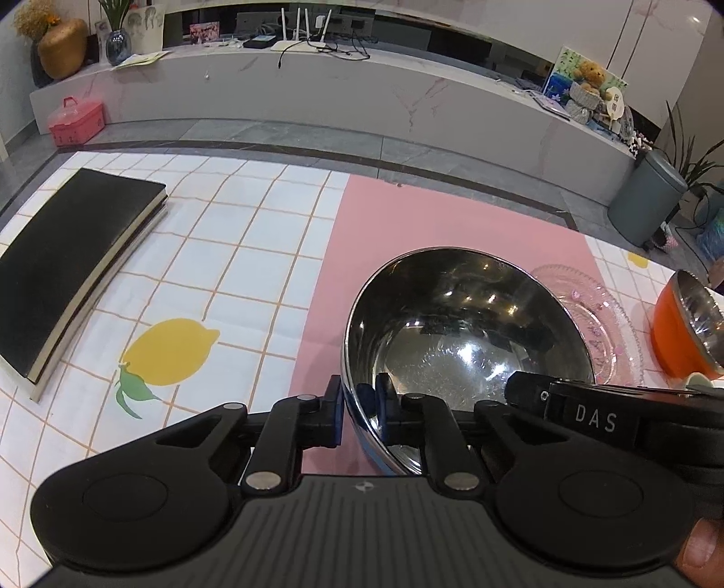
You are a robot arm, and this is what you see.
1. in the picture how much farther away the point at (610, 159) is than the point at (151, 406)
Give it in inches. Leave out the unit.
36.4
